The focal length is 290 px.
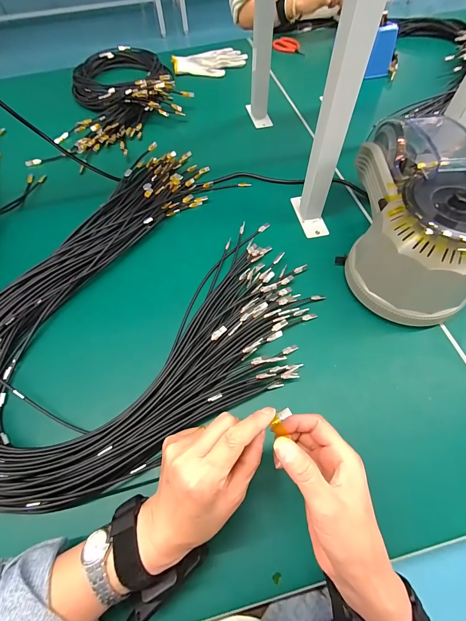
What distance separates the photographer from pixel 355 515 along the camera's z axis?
0.674 ft

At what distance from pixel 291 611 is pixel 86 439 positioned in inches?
11.72

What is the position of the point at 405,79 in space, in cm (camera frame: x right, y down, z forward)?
(43.8, -58.6, 74.0)

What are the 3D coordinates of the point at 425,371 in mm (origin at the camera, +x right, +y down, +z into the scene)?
(243, 77, 369)

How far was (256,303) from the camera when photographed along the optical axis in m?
0.407

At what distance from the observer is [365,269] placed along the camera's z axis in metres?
0.418

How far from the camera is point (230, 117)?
674 mm

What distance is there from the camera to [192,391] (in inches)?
13.87

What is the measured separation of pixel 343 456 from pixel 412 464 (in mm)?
170

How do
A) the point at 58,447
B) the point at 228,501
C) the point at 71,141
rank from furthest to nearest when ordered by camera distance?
the point at 71,141 → the point at 58,447 → the point at 228,501

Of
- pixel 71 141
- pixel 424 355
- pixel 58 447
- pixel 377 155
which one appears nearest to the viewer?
pixel 58 447

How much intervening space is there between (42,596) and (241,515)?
0.173 metres

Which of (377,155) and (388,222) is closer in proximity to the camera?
(388,222)

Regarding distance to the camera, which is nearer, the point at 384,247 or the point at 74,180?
the point at 384,247

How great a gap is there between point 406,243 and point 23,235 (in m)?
0.625

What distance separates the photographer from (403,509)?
321 millimetres

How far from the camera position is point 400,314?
15.00 inches

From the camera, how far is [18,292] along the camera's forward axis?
0.408 m

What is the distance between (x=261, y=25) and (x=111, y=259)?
0.513m

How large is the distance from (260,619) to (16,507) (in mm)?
281

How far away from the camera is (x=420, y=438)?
13.46 inches

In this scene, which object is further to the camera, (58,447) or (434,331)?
(434,331)

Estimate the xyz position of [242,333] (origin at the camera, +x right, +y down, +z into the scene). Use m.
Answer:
(0.012, 0.030, 0.381)
